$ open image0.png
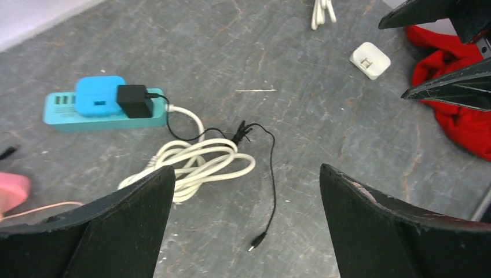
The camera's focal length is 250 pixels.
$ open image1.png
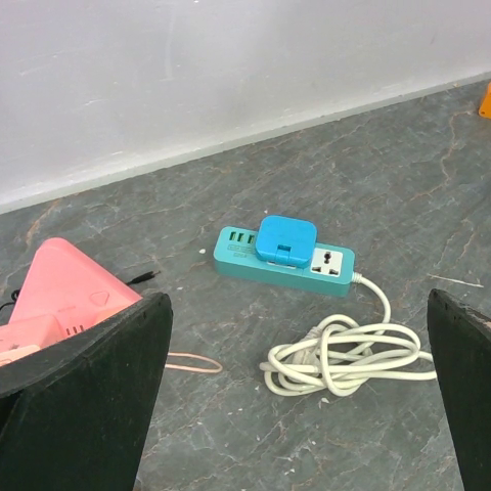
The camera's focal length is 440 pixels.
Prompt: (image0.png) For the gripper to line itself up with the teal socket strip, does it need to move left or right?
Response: left

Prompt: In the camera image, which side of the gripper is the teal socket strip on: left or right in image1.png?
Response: right

